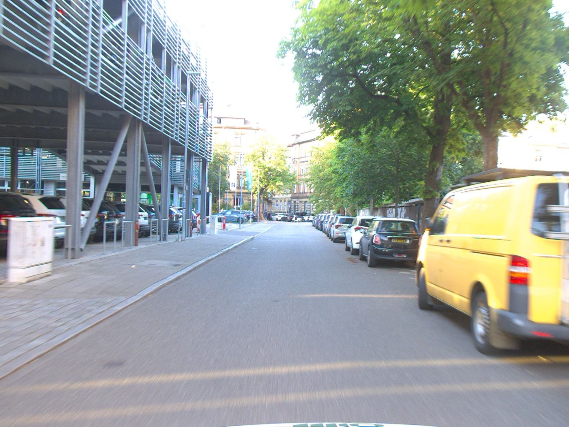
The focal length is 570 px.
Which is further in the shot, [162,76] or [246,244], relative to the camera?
[246,244]

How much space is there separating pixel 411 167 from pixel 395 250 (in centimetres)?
1732

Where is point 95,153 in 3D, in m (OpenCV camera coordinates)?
(-12.85, -3.90, 39.53)

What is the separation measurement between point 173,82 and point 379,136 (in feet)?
33.9

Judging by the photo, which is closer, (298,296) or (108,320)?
(108,320)

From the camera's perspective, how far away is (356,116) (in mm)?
23107

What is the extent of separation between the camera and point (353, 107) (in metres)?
25.8

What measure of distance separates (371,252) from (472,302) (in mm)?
9740

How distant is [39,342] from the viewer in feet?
22.0

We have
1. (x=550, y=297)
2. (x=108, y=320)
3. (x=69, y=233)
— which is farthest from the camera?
(x=69, y=233)

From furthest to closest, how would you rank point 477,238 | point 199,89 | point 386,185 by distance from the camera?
1. point 386,185
2. point 199,89
3. point 477,238

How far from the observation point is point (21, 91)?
2062 cm

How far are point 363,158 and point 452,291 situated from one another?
2478 cm

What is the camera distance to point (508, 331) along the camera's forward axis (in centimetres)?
599

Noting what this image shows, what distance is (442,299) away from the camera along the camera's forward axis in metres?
9.05

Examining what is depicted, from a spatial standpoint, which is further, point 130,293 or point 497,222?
point 130,293

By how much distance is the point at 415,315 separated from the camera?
863 cm

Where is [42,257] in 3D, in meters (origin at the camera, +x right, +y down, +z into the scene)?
(-4.67, 0.81, 11.28)

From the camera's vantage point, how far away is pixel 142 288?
10.9m

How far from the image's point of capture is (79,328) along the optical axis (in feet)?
24.4

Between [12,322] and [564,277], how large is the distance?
6718 millimetres

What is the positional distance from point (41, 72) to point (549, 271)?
13.8 m

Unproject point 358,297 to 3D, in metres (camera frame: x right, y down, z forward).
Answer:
(1.34, 1.45, 10.33)
